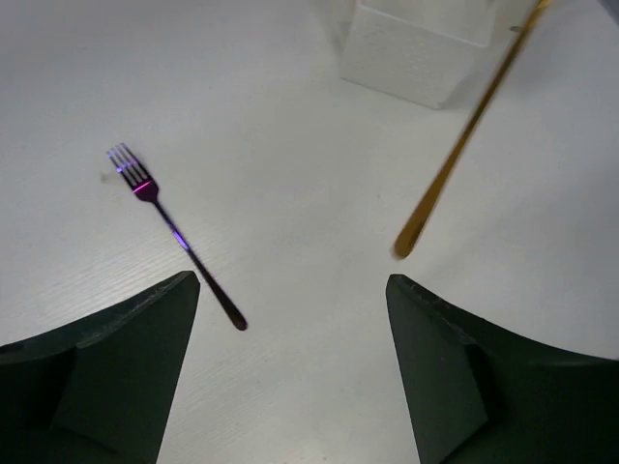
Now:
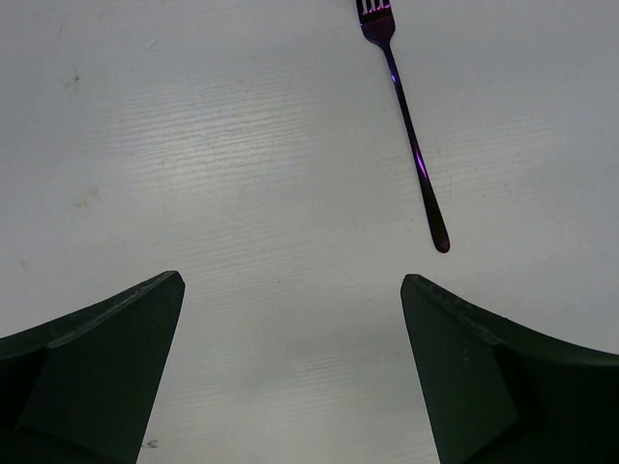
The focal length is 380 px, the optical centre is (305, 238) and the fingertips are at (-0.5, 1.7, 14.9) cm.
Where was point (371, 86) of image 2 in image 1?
[154, 231]
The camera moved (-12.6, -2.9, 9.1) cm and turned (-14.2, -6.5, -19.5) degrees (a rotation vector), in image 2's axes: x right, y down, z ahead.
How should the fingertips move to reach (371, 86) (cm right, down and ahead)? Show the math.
Same point in image 1: (154, 231)
Lens distortion: small
Without the rotation = (154, 231) rotated by (14.2, 6.5, 19.5) degrees = (222, 94)
Parallax in x = 222 − 371 = -149 px
Pixels from centre = 222 − 305 = -83 px
Depth = (focal length × move right − pixels from centre × move ahead) / parallax = (380 × (-12.6) − (-83) × 9.1) / (-149) = (-4788 − (-755.3)) / (-149) = -4032.7 / (-149) = 27.1 cm
Right of the camera = (x − centre x) × depth / focal length = (371 − 305) × 27.1 / 380 = 4.7 cm
Down from the camera = (y − centre y) × depth / focal length = (86 − 238) × 27.1 / 380 = -10.8 cm
Offset = (right, down, depth) − fingertips = (4.7, -10.8, 27.1) − (-0.5, 1.7, 14.9) = (5.2, -12.5, 12.2) cm
Between the fingers? no
